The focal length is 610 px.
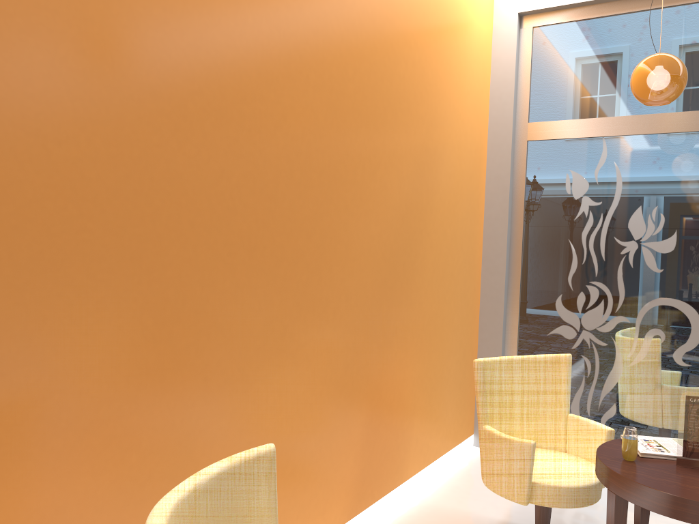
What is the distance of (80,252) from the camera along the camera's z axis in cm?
184

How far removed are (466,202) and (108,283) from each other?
10.4 feet

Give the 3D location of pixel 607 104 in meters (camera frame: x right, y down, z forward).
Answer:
(1.93, -1.18, 4.52)

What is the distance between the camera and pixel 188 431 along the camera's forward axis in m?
2.25

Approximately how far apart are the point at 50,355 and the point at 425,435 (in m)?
2.89

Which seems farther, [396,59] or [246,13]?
[396,59]

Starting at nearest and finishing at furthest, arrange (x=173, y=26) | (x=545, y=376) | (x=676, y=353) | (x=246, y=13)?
(x=173, y=26) < (x=246, y=13) < (x=545, y=376) < (x=676, y=353)

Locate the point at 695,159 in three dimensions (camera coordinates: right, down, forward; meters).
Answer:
(2.42, -0.71, 4.23)

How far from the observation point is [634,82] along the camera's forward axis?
11.5 ft

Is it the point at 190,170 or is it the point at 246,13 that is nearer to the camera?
the point at 190,170

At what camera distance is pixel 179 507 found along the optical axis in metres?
1.42

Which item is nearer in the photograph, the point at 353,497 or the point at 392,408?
the point at 353,497

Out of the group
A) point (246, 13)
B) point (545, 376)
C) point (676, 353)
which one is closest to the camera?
point (246, 13)

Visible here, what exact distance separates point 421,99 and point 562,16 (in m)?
1.72

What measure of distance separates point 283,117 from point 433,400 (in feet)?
7.92

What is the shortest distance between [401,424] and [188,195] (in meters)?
2.24

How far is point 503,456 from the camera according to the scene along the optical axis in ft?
10.0

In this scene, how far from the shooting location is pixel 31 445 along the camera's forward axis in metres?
1.73

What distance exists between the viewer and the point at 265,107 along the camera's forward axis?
2.54 metres

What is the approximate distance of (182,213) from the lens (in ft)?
7.13

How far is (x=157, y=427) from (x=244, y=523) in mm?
627

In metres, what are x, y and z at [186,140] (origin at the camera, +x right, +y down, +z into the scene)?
(-0.59, -0.43, 2.17)

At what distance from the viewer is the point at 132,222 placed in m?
1.99
